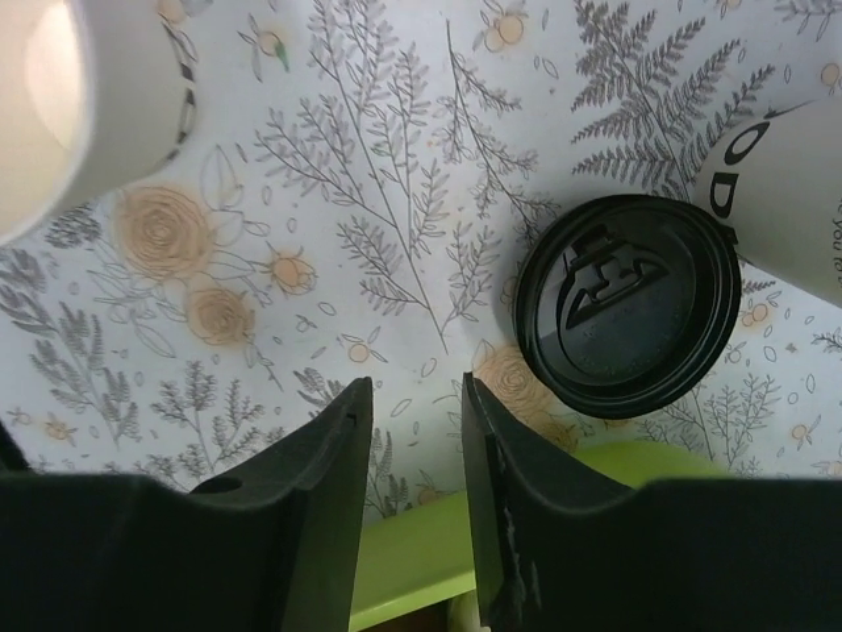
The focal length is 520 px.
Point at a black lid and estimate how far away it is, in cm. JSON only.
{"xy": [626, 296], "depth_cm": 21.8}
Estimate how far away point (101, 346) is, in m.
0.230
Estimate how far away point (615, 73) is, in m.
0.210
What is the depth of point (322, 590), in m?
0.074
